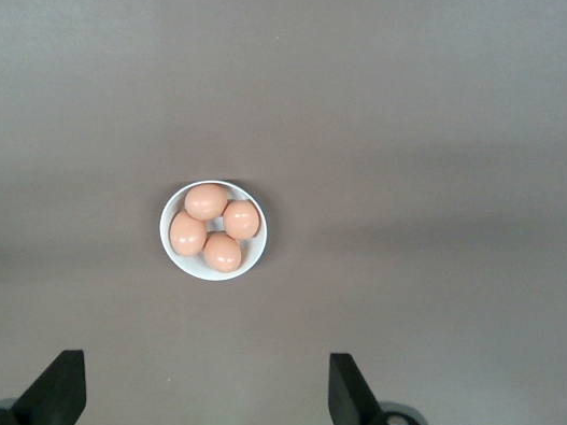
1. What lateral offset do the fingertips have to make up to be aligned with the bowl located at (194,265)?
Roughly 3.7 cm left.
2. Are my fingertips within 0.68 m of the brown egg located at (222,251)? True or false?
true
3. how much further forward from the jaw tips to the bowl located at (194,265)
31.8 cm or so.
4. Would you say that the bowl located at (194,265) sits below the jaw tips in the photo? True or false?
False.
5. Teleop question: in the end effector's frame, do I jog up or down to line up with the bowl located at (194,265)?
Shift down.
